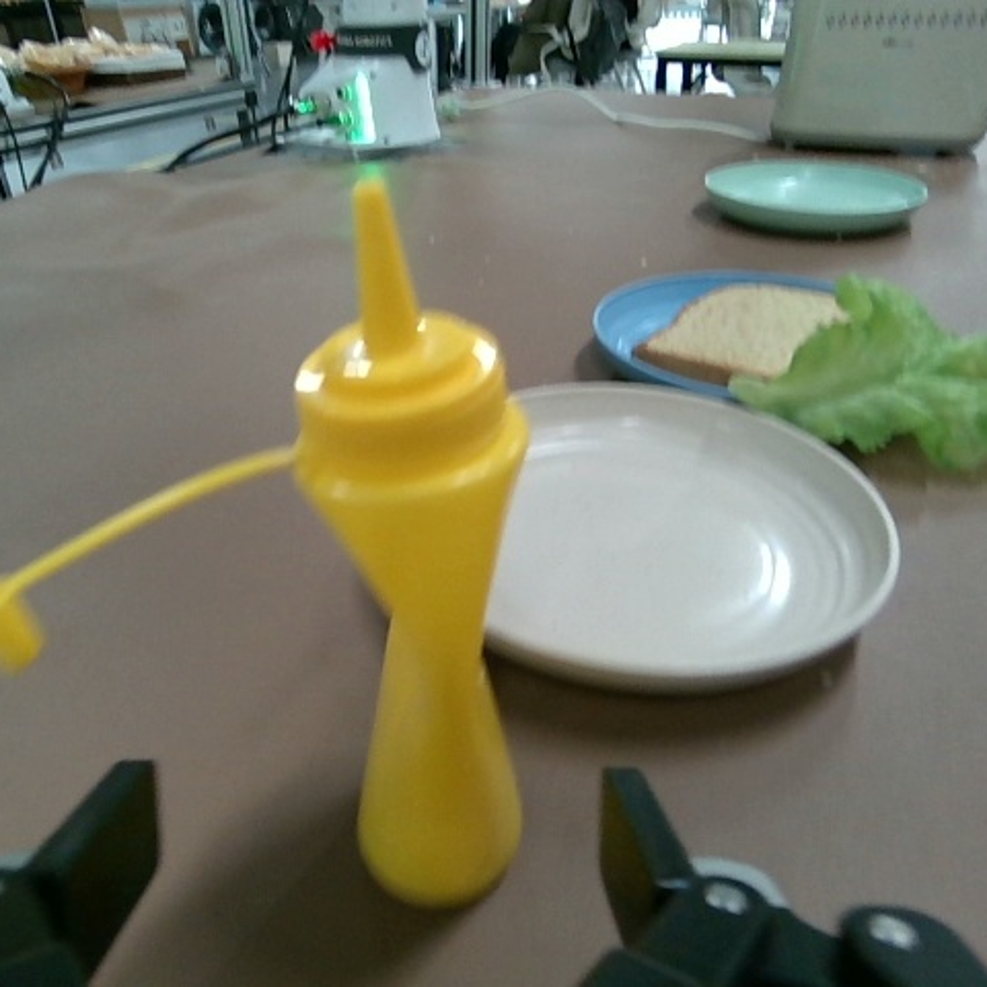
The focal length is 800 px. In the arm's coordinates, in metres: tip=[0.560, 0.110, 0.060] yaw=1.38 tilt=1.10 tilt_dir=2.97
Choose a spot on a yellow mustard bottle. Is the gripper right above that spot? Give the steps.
Yellow mustard bottle: pixel (414, 617)
Spot straight below the gripper: (406, 948)
Offset right in the image ≈ 0.007 m
Offset up in the image ≈ 0.015 m
Image right, in the arm's axes = (cos(yaw), sin(yaw)) = (cos(1.38), sin(1.38)) = (0.190, 0.982)
Image up, in the arm's axes = (-sin(yaw), cos(yaw)) = (-0.982, 0.190)
Move = offset right × image right + offset up × image up = 0.007 × (0.190, 0.982) + 0.015 × (-0.982, 0.190) = (-0.013, 0.010) m
Goal = tip + move = (0.560, 0.110) + (-0.013, 0.010) = (0.547, 0.120) m
Length of the move = √((-0.013)² + 0.010²) = 0.016 m
Lined up (within 0.02 m)? 0.016 < 0.02, so yes
